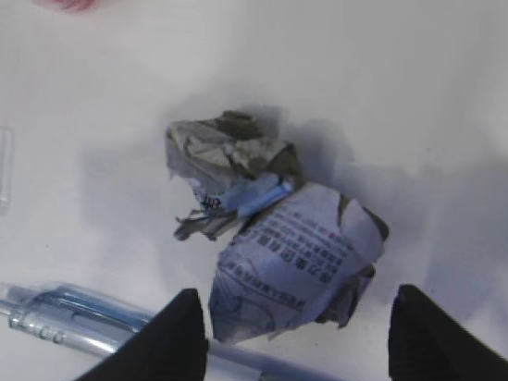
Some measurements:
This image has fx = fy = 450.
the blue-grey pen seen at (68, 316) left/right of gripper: left
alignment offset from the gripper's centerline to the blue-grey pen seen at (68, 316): 7.2 centimeters to the left, then 2.0 centimeters down
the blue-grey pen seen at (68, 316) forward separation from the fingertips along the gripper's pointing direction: 2.1 centimeters
